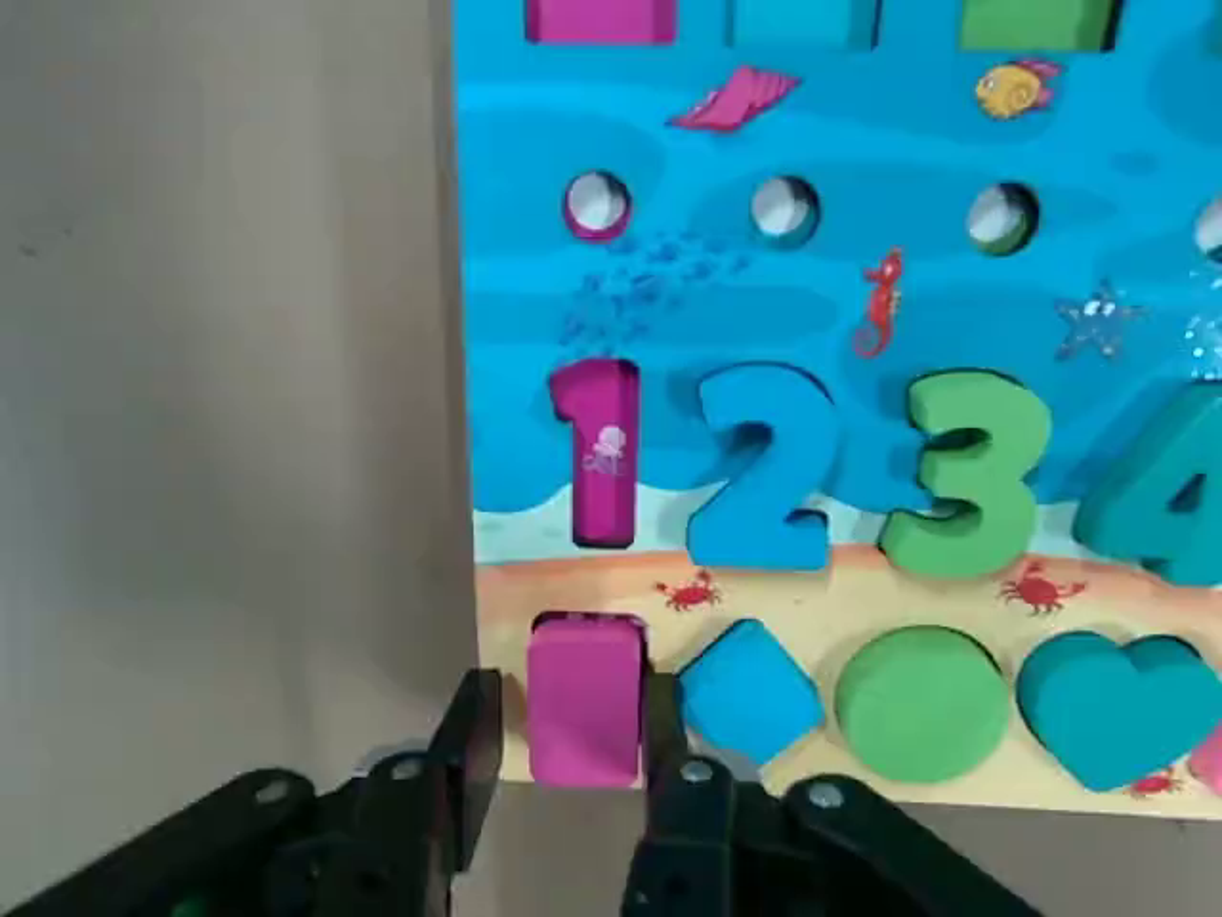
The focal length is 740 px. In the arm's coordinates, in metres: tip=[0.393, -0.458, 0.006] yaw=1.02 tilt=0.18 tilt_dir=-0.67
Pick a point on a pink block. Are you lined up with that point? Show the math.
Pink block: pixel (583, 660)
Spot straight below the gripper: (575, 709)
Gap right in the picture: about 0.003 m
Gap up in the picture: about 0.018 m
Picture right, in the arm's axes = (cos(yaw), sin(yaw)) = (cos(1.02), sin(1.02)) = (0.523, 0.852)
Picture up, in the arm's axes = (-sin(yaw), cos(yaw)) = (-0.852, 0.523)
Move = gap right * picture right + gap up * picture up = 0.003 * (0.523, 0.852) + 0.018 * (-0.852, 0.523) = (-0.014, 0.012) m
New position = tip + move = (0.393, -0.458) + (-0.014, 0.012) = (0.379, -0.446) m
Length of the move = sqrt((-0.014)^2 + 0.012^2) = 0.018 m
Lined up (within 0.02 m)? 0.018 < 0.02, so yes
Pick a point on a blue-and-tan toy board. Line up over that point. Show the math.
Blue-and-tan toy board: pixel (842, 285)
Spot straight below the gripper: (575, 709)
Gap right in the picture: about 0.048 m
Gap up in the picture: about 0.087 m
Picture right, in the arm's axes = (cos(yaw), sin(yaw)) = (cos(1.02), sin(1.02)) = (0.523, 0.852)
Picture up, in the arm's axes = (-sin(yaw), cos(yaw)) = (-0.852, 0.523)
Move = gap right * picture right + gap up * picture up = 0.048 * (0.523, 0.852) + 0.087 * (-0.852, 0.523) = (-0.049, 0.086) m
New position = tip + move = (0.393, -0.458) + (-0.049, 0.086) = (0.344, -0.372) m
Length of the move = sqrt((-0.049)^2 + 0.086^2) = 0.099 m
Lined up already (within 0.02 m)? 0.099 >= 0.02, so no
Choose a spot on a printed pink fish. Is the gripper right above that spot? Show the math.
Printed pink fish: pixel (753, 90)
Spot straight below the gripper: (575, 709)
Gap right in the picture: about 0.031 m
Gap up in the picture: about 0.116 m
Picture right, in the arm's axes = (cos(yaw), sin(yaw)) = (cos(1.02), sin(1.02)) = (0.523, 0.852)
Picture up, in the arm's axes = (-sin(yaw), cos(yaw)) = (-0.852, 0.523)
Move = gap right * picture right + gap up * picture up = 0.031 * (0.523, 0.852) + 0.116 * (-0.852, 0.523) = (-0.083, 0.087) m
New position = tip + move = (0.393, -0.458) + (-0.083, 0.087) = (0.310, -0.371) m
Length of the move = sqrt((-0.083)^2 + 0.087^2) = 0.120 m
Lined up (within 0.02 m)? 0.120 >= 0.02, so no
